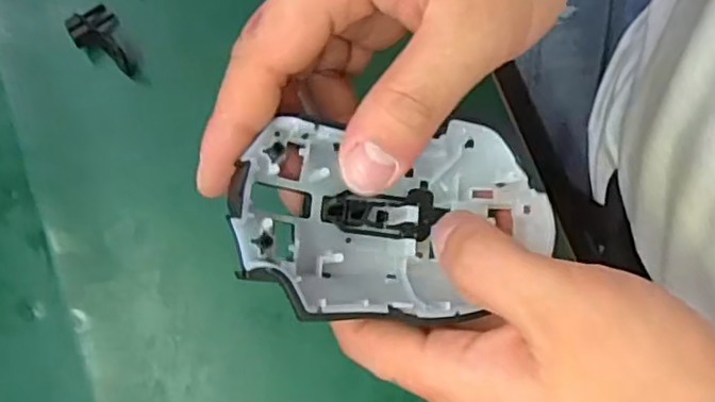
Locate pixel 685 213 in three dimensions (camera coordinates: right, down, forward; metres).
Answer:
(0.150, 0.006, 0.309)

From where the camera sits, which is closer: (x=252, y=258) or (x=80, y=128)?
(x=252, y=258)

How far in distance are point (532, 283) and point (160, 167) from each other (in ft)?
0.733

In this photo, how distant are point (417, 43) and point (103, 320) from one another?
21.8 cm

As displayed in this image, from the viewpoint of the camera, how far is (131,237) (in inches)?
13.72

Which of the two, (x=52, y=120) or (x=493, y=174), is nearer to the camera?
(x=493, y=174)

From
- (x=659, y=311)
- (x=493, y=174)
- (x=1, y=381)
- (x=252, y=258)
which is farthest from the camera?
(x=1, y=381)

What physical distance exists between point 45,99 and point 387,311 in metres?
0.236

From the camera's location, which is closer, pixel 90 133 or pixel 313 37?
pixel 313 37

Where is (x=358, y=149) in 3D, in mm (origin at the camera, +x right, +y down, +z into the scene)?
(0, -17, 222)

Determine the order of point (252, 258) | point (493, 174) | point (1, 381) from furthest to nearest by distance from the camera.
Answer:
point (1, 381), point (493, 174), point (252, 258)

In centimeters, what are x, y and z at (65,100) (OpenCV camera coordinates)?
(-15.5, -5.3, 36.0)

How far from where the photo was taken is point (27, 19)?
1.208ft

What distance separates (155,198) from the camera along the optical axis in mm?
354

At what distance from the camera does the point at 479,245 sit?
21.7 cm

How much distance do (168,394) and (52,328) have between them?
0.222 feet

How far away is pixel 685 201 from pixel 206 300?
233 mm

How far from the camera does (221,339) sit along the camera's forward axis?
13.27 inches

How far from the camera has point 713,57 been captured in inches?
11.19

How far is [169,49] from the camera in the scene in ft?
1.225

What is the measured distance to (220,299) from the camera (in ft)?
1.116

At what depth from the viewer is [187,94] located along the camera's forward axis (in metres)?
0.369

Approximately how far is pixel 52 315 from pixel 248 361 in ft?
0.333
